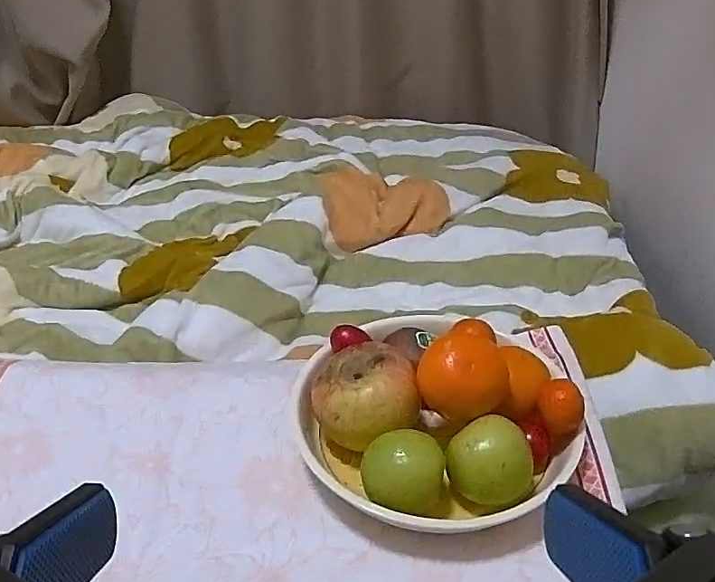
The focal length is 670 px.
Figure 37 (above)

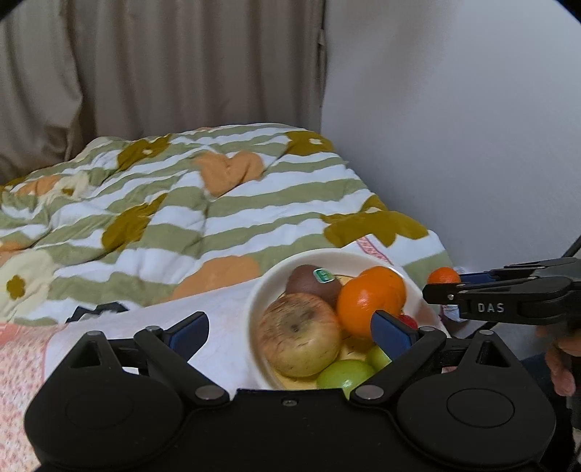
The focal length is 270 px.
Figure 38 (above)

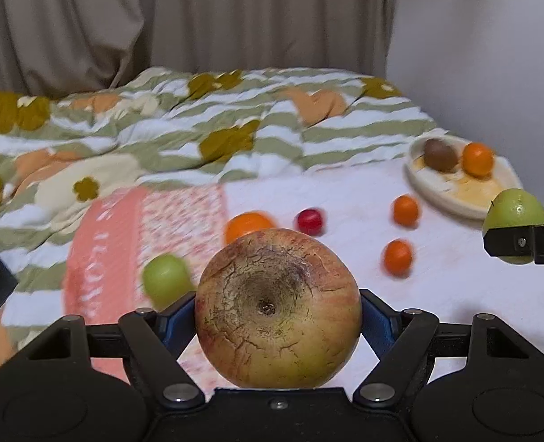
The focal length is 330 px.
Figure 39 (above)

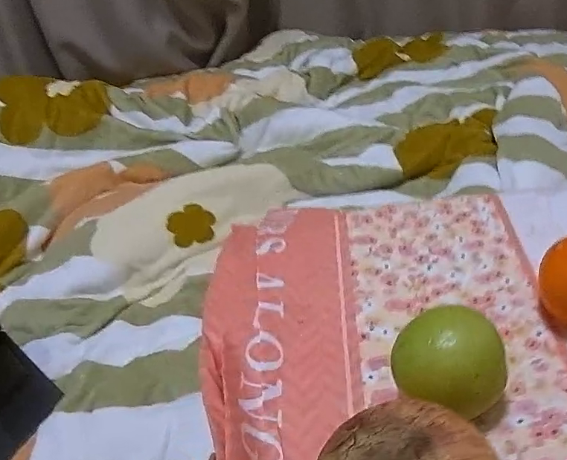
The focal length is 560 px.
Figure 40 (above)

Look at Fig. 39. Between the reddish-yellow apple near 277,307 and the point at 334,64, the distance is 1664 millimeters.
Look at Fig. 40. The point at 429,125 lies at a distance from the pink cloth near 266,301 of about 631 millimeters.
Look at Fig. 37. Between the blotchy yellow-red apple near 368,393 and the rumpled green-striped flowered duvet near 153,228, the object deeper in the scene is the rumpled green-striped flowered duvet.
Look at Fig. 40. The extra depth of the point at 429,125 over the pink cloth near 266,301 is 545 millimeters.
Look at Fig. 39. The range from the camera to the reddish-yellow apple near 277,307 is 114 millimeters.
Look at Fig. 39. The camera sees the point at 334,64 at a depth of 1529 millimeters.
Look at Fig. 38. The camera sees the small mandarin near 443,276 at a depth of 222 millimeters.
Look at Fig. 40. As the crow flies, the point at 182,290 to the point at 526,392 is 500 millimeters.
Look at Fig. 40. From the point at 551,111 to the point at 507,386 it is 671 millimeters.
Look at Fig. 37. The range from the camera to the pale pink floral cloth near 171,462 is 441 millimeters.
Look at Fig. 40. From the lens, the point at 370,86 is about 1061 millimeters away.
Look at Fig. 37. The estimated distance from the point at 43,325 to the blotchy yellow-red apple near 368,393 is 611 millimeters.
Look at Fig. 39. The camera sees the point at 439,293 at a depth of 317 millimeters.
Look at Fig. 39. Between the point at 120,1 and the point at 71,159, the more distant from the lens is the point at 120,1.
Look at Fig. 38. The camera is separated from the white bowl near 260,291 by 269 millimeters.
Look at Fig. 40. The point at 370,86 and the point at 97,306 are 667 millimeters apart.
